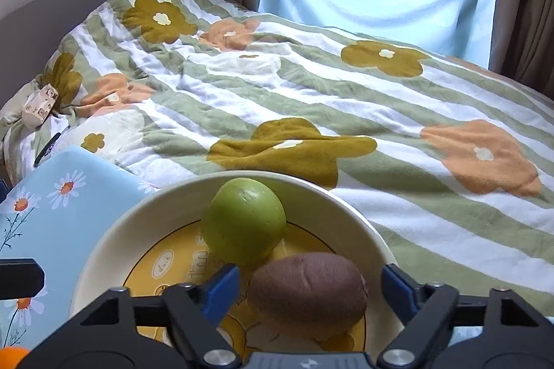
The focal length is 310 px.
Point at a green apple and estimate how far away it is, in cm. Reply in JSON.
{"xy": [243, 221], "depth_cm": 17.0}
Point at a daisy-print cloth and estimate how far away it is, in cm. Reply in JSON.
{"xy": [55, 216], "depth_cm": 22.4}
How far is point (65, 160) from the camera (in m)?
0.28
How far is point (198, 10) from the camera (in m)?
1.09
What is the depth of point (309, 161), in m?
0.51
